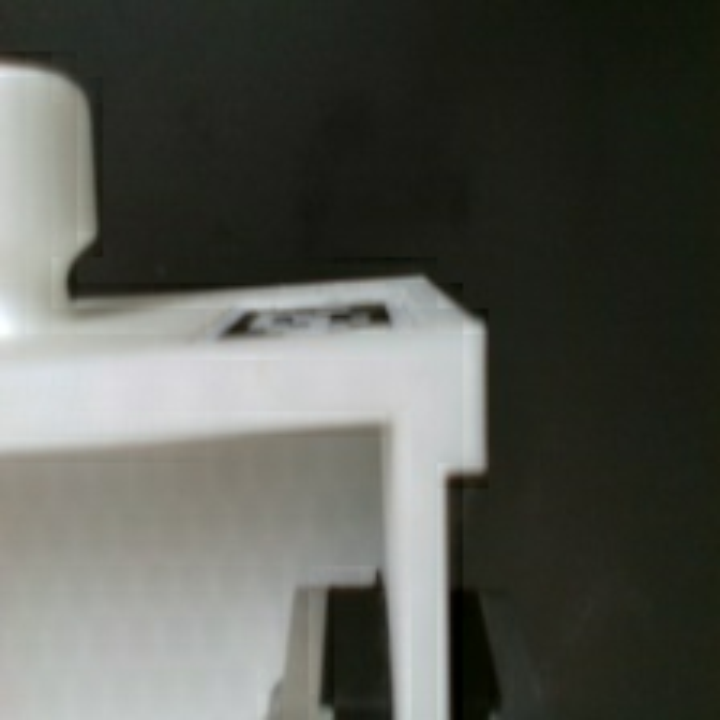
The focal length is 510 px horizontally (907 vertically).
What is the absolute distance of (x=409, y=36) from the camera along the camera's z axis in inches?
4.74

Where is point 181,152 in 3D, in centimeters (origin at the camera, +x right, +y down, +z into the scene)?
(-4.6, -2.8, 12.7)

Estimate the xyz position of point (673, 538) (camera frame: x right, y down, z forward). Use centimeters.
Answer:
(8.5, 2.9, 14.1)

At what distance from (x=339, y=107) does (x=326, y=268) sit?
0.89 inches

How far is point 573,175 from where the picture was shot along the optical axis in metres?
0.12

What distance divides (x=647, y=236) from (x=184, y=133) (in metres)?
0.12

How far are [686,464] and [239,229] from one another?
123 millimetres

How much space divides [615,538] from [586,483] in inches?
0.51

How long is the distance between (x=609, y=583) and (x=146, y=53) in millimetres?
145

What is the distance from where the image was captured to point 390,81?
0.12m

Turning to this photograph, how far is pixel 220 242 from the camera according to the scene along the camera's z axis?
0.427 feet

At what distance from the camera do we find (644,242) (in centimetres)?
12.7

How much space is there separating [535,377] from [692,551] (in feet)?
0.18

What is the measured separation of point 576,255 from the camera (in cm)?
12.8

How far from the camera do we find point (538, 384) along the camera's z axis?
134mm

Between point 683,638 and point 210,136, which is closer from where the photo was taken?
point 210,136

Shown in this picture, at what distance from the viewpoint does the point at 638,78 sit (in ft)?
0.40

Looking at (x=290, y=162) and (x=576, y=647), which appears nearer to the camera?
(x=290, y=162)

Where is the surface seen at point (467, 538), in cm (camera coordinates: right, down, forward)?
(2.9, 2.9, 14.3)

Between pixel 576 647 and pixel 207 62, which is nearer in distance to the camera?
pixel 207 62

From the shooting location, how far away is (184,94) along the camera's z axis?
12.4 centimetres
